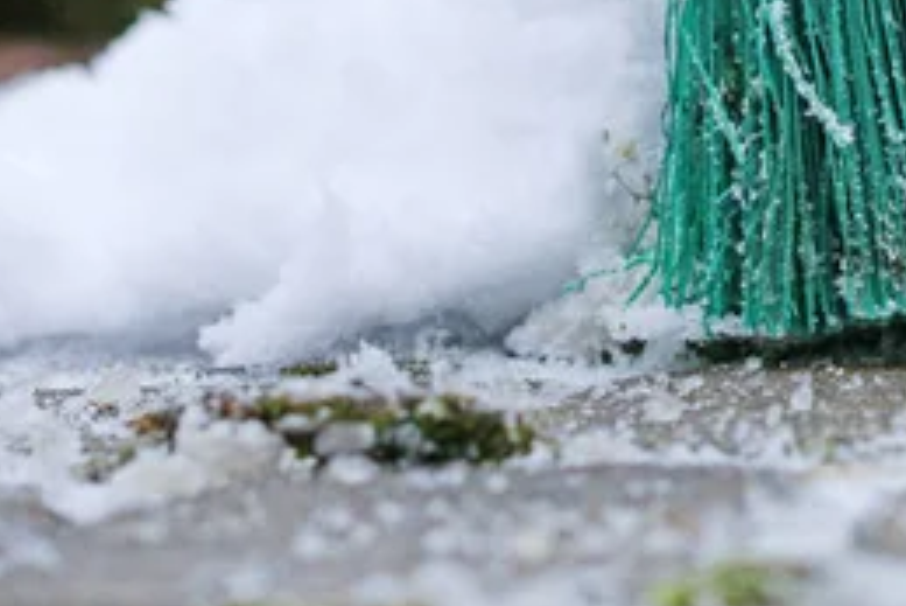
The image puts the green moss patch at x=383, y=425 at a depth of 67.8 centimetres.
Pixel x=309, y=425 is at a depth of 67.8 centimetres.
In camera coordinates, pixel x=148, y=236 has a depth of 87.6 centimetres.
Pixel x=855, y=145 appears at a camera distance of 77.4 centimetres.
Pixel x=631, y=36 has a depth from the camera of 86.0 centimetres.
